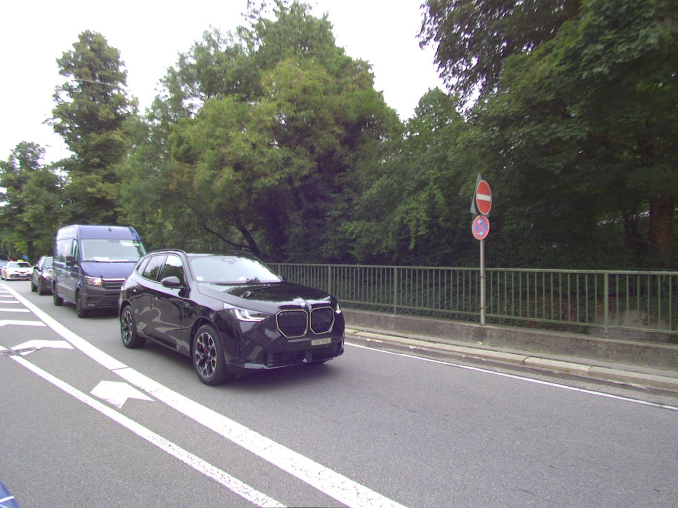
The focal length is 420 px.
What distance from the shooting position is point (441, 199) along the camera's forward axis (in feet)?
41.5

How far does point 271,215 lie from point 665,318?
16408 millimetres

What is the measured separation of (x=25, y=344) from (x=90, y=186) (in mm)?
30984

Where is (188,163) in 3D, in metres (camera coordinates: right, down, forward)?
(-7.01, -4.09, 19.18)

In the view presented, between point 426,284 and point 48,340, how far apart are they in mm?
11614

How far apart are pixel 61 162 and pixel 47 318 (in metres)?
39.2

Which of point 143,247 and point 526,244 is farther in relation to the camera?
point 526,244

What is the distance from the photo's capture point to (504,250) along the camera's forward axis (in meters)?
13.6

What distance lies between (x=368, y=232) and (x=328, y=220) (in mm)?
1792

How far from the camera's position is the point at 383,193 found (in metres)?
16.2

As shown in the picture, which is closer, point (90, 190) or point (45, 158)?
point (90, 190)

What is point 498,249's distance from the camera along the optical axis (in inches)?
539

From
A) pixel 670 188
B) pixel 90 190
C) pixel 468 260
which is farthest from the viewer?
pixel 90 190

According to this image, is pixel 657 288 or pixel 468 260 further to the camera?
pixel 468 260

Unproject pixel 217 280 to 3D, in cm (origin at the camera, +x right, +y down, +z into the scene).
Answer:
(-206, 44, 701)

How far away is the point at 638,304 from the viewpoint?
38.0 feet

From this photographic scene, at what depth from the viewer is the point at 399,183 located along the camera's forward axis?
14359mm

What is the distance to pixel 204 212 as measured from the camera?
22689 millimetres

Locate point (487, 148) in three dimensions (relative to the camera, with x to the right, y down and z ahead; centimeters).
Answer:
(305, -211, 897)

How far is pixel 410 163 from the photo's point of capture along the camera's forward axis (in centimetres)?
1582

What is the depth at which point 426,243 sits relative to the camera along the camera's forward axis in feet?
49.2

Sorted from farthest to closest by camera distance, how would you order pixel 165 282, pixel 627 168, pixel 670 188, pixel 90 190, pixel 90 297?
pixel 90 190 > pixel 627 168 > pixel 90 297 > pixel 670 188 > pixel 165 282

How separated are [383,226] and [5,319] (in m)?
11.8
